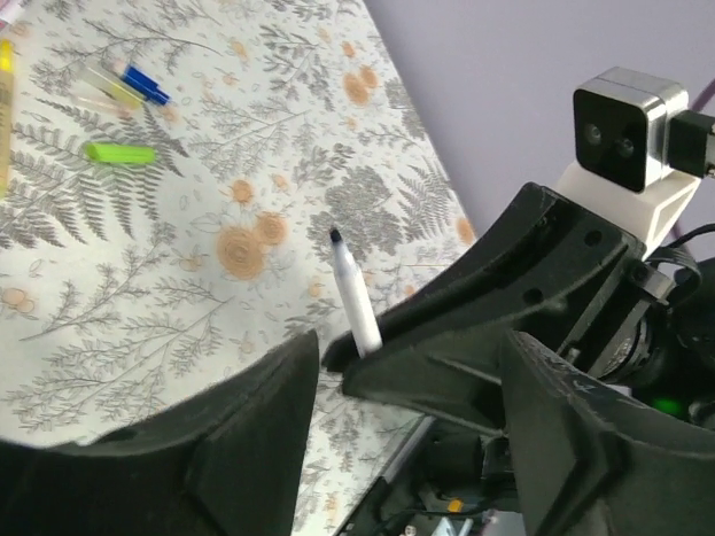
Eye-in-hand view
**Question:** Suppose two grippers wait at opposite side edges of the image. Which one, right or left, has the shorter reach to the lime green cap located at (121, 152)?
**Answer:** left

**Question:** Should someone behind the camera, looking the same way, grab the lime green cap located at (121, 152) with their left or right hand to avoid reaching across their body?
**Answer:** left

